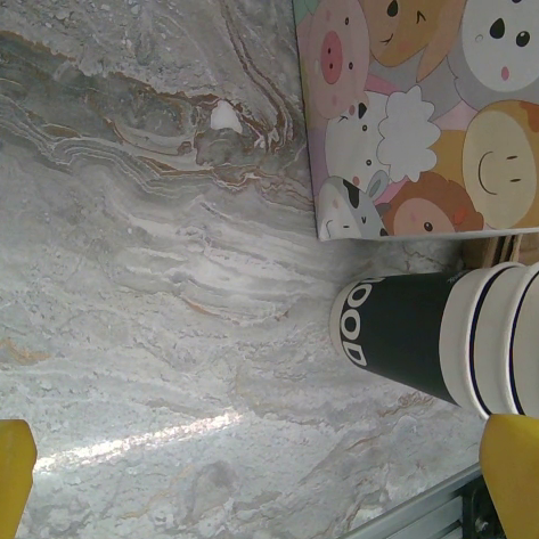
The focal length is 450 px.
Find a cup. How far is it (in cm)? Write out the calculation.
Pixel: (489, 346)
Edge pixels: (484, 407), (524, 268)
Size in the image = √((524 - 484)² + (407 - 268)²) = 145 px
Actual size ≈ 7.1 cm
Depth = focal length × actual size / size in the image = 450 × 7.1 / 145 = 22.0 cm
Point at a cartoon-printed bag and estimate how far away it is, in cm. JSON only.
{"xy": [456, 113], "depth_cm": 19.4}
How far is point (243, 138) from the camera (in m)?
0.27
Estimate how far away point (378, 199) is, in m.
0.25
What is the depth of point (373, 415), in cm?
34.2
